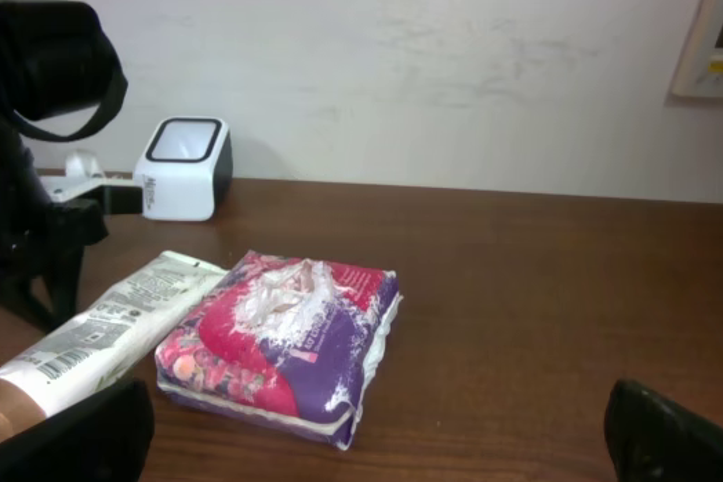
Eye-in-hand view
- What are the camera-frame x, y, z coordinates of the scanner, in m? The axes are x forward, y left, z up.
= (0.500, 0.211, 0.081)
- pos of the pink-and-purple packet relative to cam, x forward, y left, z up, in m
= (0.265, 0.054, -0.062)
